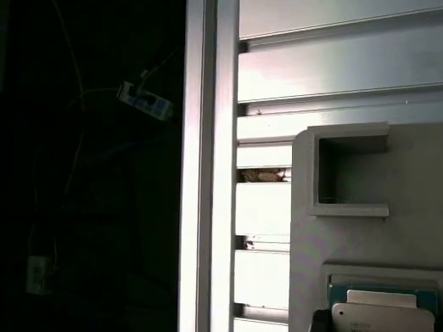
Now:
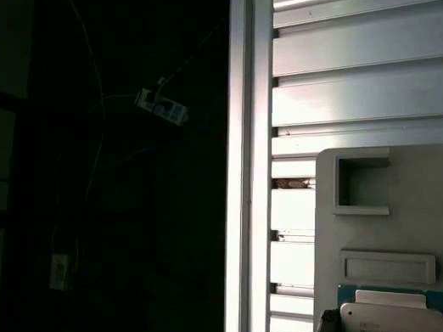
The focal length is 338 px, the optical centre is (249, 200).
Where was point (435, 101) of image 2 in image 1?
out of view
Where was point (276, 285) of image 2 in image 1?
[243, 306]
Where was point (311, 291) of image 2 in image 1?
[285, 314]
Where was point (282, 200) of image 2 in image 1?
[250, 197]
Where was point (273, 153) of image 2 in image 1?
[239, 137]
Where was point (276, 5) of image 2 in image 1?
out of view
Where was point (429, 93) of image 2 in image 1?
[441, 56]
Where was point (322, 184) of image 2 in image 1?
[299, 176]
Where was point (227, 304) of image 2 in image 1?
[180, 330]
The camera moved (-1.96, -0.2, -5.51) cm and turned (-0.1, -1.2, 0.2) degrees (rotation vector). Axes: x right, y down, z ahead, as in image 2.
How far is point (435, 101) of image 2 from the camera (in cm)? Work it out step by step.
Match in image 1: out of view, so can't triangulate
Estimated depth ≈ 21.7 cm
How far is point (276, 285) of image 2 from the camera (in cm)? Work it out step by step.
Match in image 1: (243, 306)
Lens distortion: small
Without the rotation = (243, 306) rotated by (0.1, 1.2, -0.2) degrees = (250, 305)
Disparity in x = 250 - 276 = -26 px
Pixels from centre = 250 - 249 = 1 px
Depth = (focal length · move right - pixels from centre · move ahead) / disparity = (338 · (-1.96) - 1 · (-5.51)) / (-26) = (-662.48 - (-5.51)) / (-26) = -656.97 / (-26) = 25.3 cm
